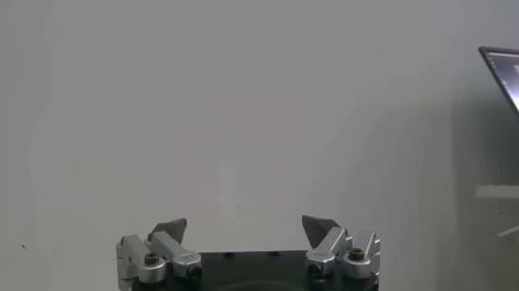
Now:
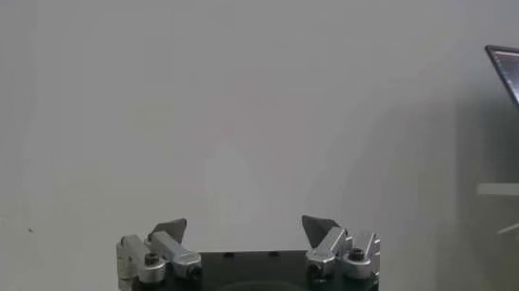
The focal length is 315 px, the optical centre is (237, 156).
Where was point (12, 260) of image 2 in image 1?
[7, 274]
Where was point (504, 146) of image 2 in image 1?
[500, 147]
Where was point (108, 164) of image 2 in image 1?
[102, 174]
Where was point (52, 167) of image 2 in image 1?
[46, 179]
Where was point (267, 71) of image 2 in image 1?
[261, 77]
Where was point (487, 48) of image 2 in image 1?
[480, 49]
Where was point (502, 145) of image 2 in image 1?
[498, 146]
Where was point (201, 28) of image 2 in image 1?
[194, 34]
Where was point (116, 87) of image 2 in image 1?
[109, 96]
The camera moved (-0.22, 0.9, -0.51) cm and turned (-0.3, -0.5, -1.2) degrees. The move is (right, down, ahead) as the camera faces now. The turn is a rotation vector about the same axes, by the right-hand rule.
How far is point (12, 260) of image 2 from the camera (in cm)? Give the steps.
In image 1: (7, 274)
Lens distortion: small
With the camera's turn undone = (7, 274) rotated by (0.3, 0.5, 1.2) degrees = (9, 267)
Shift in y = 267 - 260 = 7 px, too small to triangulate
Estimated depth ≈ 49.3 cm
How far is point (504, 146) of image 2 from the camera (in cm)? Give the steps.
In image 1: (500, 147)
Lens distortion: small
With the camera's turn undone = (500, 147) rotated by (0.3, 0.5, 1.2) degrees = (505, 151)
Shift in y = 151 - 146 = 5 px, too small to triangulate
Estimated depth ≈ 57.6 cm
